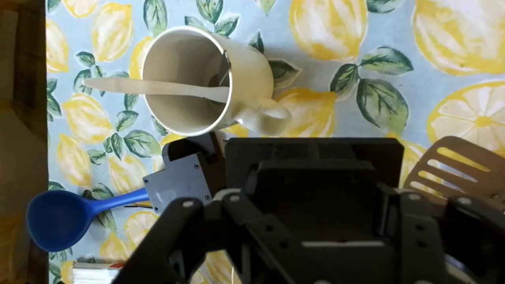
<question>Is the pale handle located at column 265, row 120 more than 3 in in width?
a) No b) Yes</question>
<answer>a</answer>
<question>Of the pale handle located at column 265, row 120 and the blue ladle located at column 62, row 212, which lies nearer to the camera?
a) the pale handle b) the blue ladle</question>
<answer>a</answer>
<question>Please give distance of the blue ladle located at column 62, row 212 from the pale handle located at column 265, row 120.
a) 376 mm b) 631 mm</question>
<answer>a</answer>
